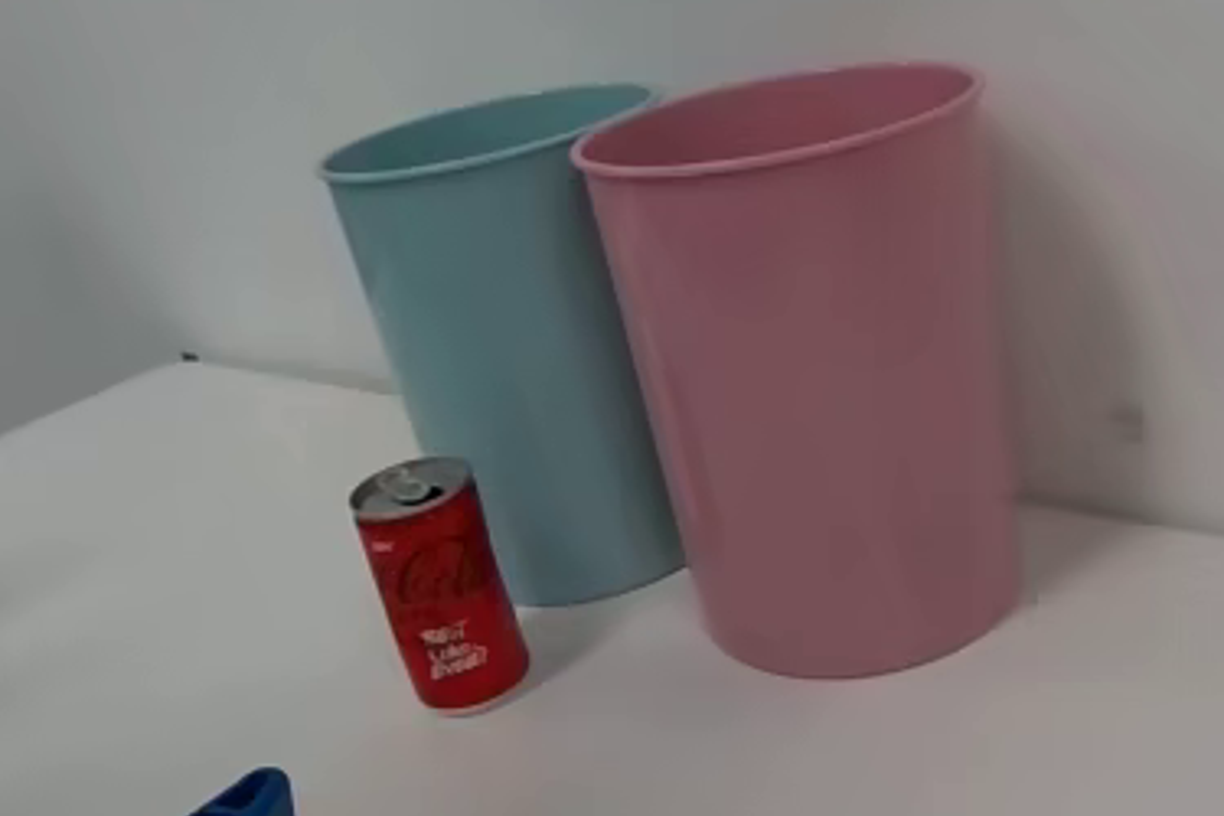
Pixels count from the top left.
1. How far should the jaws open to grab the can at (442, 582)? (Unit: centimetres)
Edge to edge, the can at (442, 582) spans 5 centimetres.
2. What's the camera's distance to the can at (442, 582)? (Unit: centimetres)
The can at (442, 582) lies at roughly 53 centimetres from the camera.
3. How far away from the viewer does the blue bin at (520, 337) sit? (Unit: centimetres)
The camera is separated from the blue bin at (520, 337) by 57 centimetres.
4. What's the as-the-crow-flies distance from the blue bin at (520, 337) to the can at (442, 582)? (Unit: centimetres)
The distance from the blue bin at (520, 337) to the can at (442, 582) is 11 centimetres.
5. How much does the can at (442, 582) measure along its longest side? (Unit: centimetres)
The longest side of the can at (442, 582) is approximately 11 centimetres.
